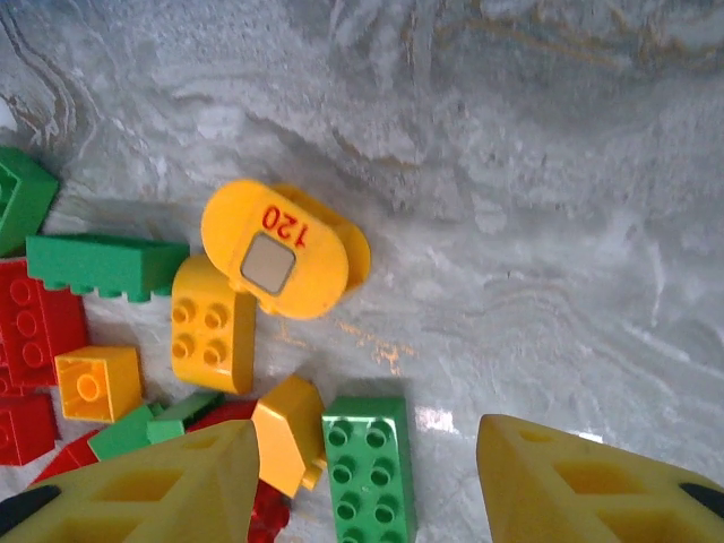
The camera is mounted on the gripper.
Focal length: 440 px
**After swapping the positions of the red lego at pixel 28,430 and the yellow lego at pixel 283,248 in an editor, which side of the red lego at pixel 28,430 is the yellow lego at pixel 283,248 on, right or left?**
left

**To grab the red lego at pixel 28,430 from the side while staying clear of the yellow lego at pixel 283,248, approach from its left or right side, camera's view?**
left

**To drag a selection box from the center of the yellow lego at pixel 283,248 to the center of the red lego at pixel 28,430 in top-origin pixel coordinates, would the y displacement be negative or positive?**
positive

